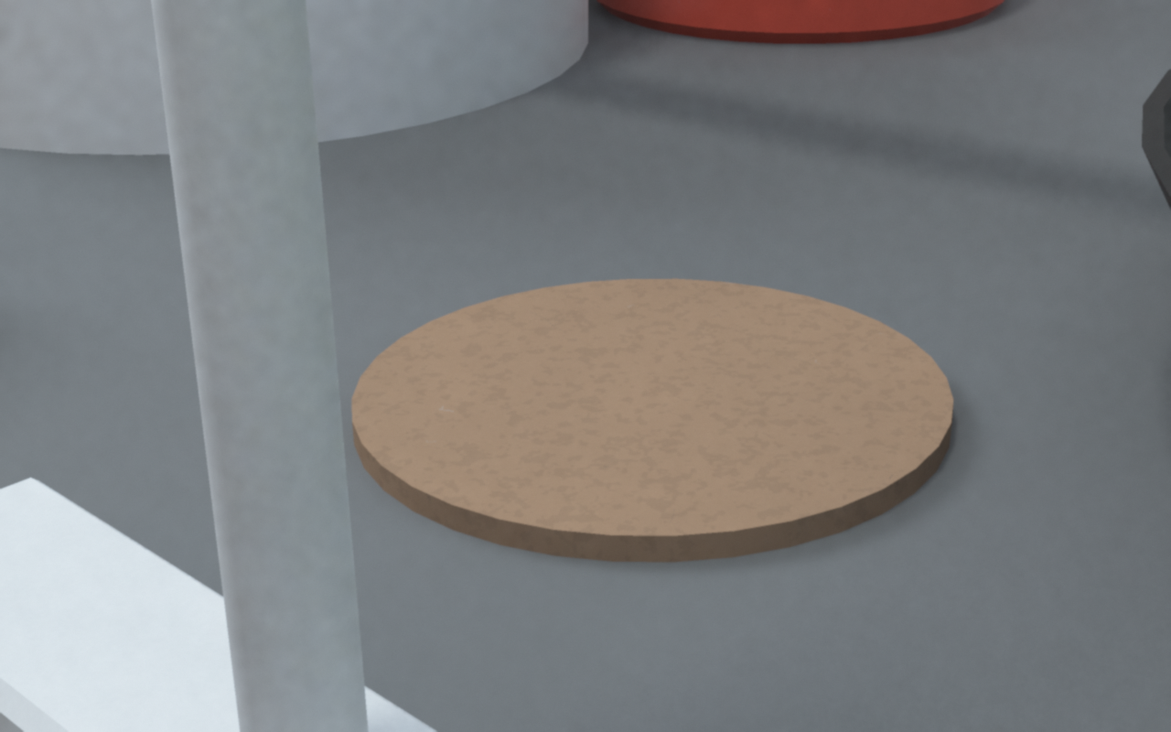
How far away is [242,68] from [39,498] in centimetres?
10.7

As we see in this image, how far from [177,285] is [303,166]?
19.1 cm

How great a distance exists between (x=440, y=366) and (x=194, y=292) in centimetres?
13.4

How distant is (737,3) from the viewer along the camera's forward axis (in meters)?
0.480

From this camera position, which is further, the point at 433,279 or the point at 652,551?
the point at 433,279

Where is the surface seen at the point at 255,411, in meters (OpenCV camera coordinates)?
(-0.029, 0.004, 0.156)

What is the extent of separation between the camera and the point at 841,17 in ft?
1.569

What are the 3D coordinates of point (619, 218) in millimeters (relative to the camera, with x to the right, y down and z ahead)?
(7, -30, 362)

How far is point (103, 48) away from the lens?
1.303ft

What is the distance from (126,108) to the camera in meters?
0.403

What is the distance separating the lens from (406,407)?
274 mm

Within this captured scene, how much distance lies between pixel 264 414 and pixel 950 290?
0.629 feet

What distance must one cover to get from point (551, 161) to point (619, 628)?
189 millimetres

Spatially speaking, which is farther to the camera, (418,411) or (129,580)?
(418,411)

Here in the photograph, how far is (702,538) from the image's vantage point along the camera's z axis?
9.35 inches

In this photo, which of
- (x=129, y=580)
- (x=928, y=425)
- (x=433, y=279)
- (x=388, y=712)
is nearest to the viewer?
(x=388, y=712)

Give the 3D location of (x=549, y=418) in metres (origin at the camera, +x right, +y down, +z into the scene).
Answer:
(-0.005, 0.008, 0.270)

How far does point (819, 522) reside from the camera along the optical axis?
24.2 centimetres

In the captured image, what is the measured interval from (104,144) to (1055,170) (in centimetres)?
20.9

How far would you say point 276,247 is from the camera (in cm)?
15.1

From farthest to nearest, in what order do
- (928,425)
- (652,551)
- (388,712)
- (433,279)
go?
(433,279) → (928,425) → (652,551) → (388,712)

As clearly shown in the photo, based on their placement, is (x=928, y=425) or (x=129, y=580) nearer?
(x=129, y=580)

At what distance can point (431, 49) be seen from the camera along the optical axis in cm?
41.9
